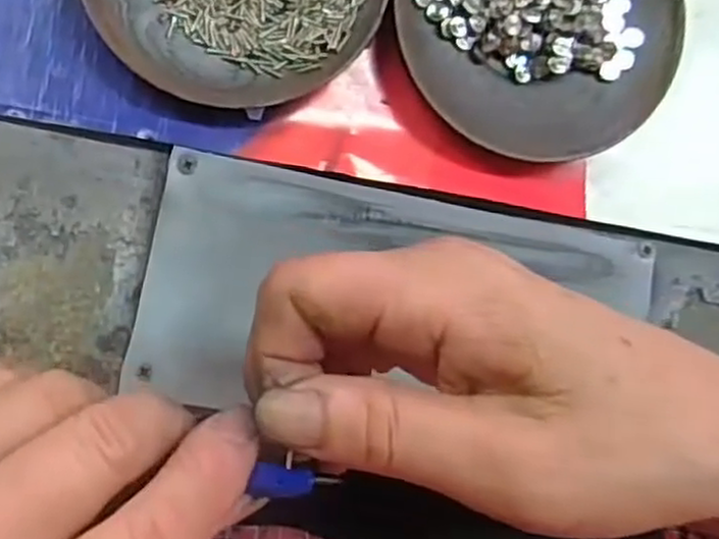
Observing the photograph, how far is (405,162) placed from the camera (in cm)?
29.9

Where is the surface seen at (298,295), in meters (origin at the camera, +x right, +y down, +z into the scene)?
(-0.016, 0.006, 0.182)

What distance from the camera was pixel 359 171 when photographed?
0.962ft

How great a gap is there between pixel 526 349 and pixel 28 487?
4.36 inches

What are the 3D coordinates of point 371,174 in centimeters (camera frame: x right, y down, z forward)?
(0.3, -3.7, 29.5)

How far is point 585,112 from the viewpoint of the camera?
31.2cm

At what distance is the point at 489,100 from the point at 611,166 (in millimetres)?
58

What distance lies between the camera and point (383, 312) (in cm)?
17.7

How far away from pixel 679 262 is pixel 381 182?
12.9cm

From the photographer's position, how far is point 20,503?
0.497 ft

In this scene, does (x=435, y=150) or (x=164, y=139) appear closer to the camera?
(x=164, y=139)

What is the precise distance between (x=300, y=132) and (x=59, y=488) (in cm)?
17.2

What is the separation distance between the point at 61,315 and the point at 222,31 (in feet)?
0.406

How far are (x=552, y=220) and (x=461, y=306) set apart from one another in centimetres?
15.6

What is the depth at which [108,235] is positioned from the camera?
0.896 ft

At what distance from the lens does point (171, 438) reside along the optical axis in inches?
7.02

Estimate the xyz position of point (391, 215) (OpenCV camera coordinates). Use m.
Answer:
(0.010, -0.022, 0.295)

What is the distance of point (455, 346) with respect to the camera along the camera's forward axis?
17.7 centimetres

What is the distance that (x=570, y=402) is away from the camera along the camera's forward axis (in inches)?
6.84
